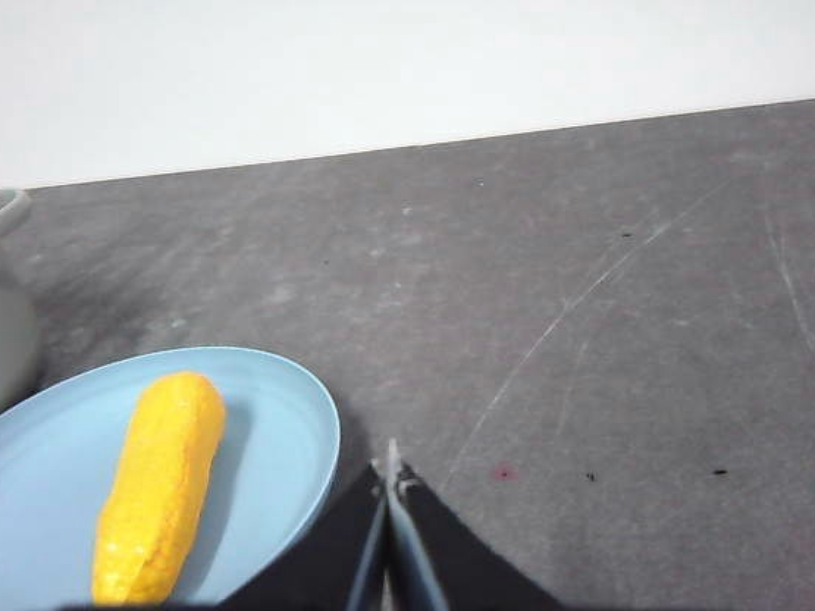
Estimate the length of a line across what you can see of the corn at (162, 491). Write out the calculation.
Actual size ~ 3.7 cm
Edges: (115, 479), (203, 503)
Size in pixels = sqrt((203 - 115)**2 + (503 - 479)**2) = 91 px
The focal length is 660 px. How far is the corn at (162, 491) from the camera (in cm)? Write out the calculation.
Depth = focal length * actual size / size in pixels = 660 * 3.7 / 91 = 26.8 cm
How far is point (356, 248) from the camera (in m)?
0.529
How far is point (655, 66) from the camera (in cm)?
66.2
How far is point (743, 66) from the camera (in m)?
0.652
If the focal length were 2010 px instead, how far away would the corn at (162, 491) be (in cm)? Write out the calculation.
Depth = focal length * actual size / size in pixels = 2010 * 3.7 / 91 = 81.7 cm
